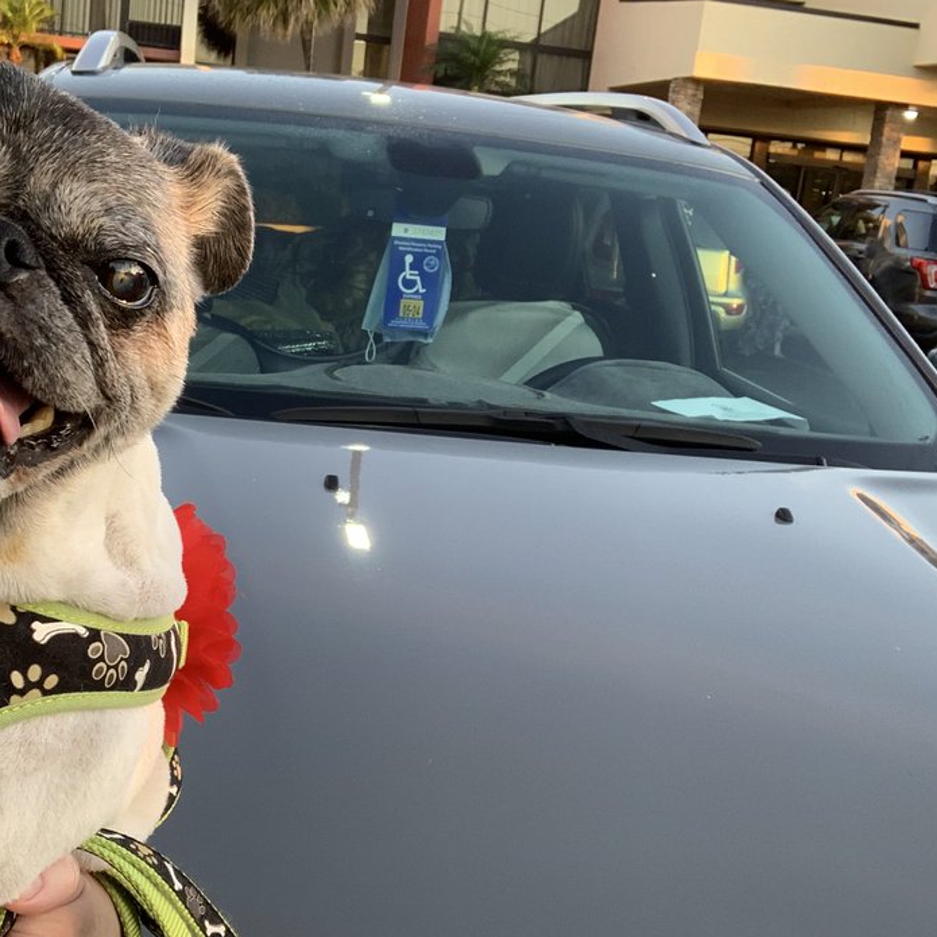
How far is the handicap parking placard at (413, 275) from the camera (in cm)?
329.7
